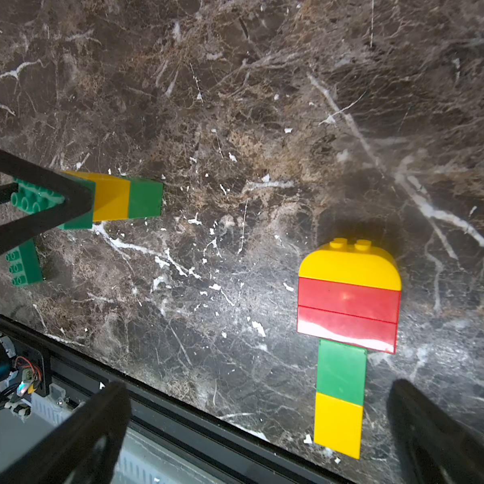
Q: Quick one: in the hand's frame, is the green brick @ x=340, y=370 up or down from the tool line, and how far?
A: 6.8 centimetres down.
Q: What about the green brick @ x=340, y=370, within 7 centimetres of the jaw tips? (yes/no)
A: No.
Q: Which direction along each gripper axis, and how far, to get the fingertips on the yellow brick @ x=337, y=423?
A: 5.4 centimetres right / 10.4 centimetres down / 5.4 centimetres forward.
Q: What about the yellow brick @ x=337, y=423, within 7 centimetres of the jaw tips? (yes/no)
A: No.
